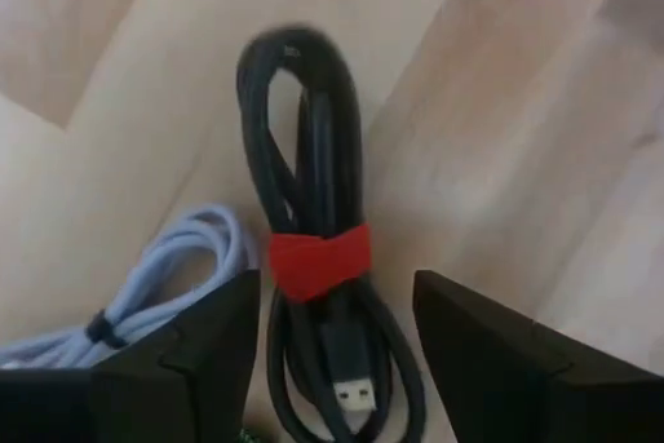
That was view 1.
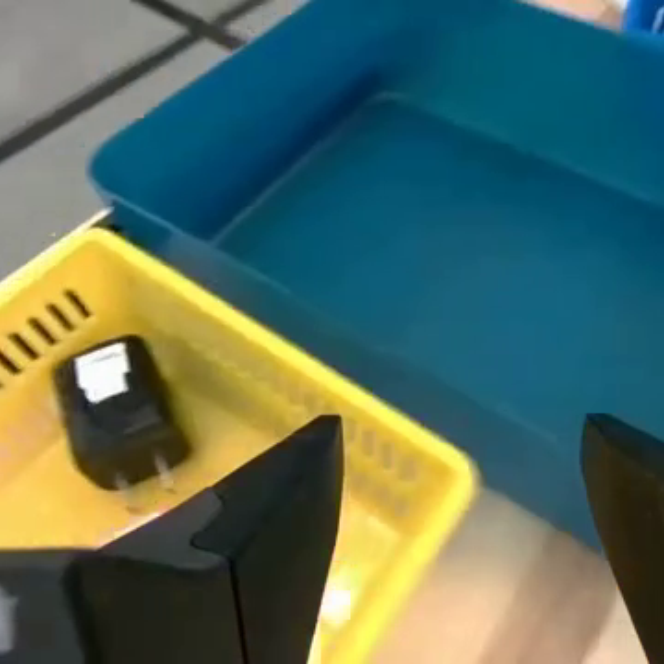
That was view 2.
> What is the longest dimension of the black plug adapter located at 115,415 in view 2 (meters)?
Around 0.046 m, longest side.
